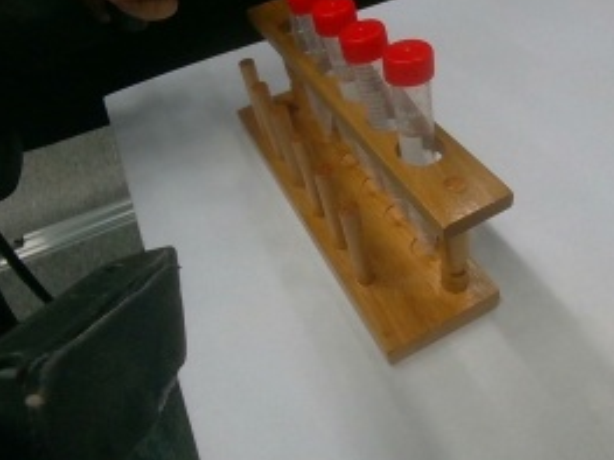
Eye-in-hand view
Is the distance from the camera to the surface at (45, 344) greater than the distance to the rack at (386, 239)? No.
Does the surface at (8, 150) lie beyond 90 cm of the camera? No.
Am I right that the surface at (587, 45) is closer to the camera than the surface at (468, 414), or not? No.
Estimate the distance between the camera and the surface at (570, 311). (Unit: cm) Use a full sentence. Relative to the camera, the surface at (570, 311) sits at a depth of 24.9 cm.
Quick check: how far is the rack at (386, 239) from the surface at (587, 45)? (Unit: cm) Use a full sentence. The distance separating the rack at (386, 239) and the surface at (587, 45) is roughly 27.7 cm.
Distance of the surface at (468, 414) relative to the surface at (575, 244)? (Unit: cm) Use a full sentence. The segment joining the surface at (575, 244) and the surface at (468, 414) has a length of 12.2 cm.
